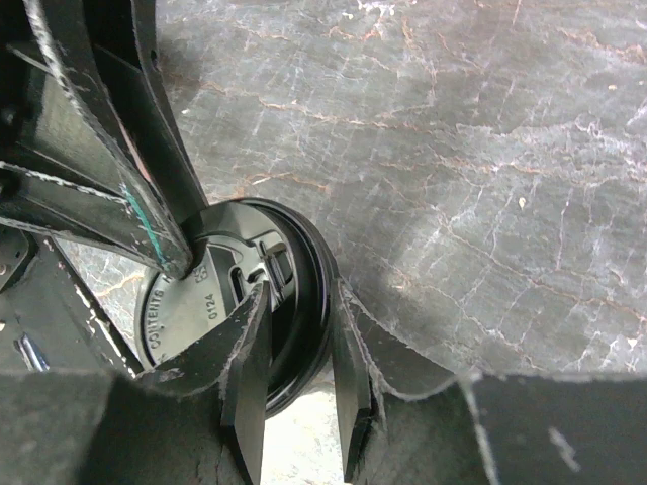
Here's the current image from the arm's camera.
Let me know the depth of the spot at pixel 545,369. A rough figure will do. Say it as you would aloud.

Two hundred four millimetres.

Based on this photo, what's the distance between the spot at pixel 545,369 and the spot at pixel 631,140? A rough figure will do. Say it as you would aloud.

One hundred nineteen millimetres.

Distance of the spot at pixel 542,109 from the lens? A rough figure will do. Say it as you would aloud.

Two hundred forty millimetres.

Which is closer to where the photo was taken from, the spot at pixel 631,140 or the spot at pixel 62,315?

The spot at pixel 631,140.

